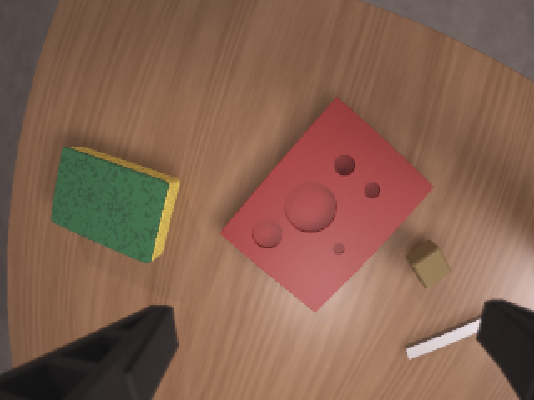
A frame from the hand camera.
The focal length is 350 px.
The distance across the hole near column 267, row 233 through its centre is 24 millimeters.
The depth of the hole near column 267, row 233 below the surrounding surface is 5 millimeters.
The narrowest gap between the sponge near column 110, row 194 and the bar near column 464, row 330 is 238 millimeters.
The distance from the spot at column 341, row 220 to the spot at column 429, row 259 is 77 millimeters.
